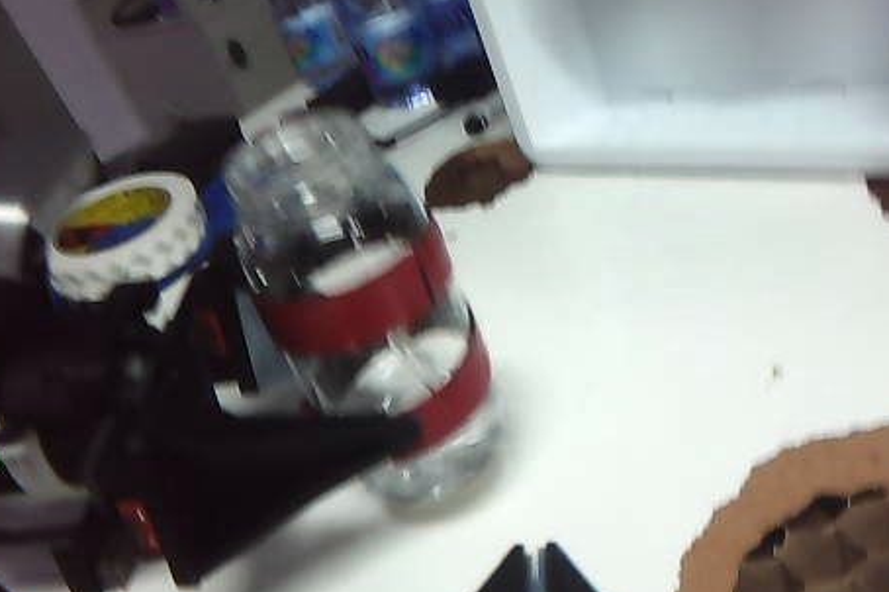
Can you tell me if the tape roll is right or left of the bottle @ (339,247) in this shot?
1) right
2) left
2
With fingers that open to 10 cm, is the bottle too wide for the gripper to close around it?
1) Yes
2) No
2
in terms of distance from the camera, is the tape roll farther or closer than the bottle?
1) closer
2) farther
2
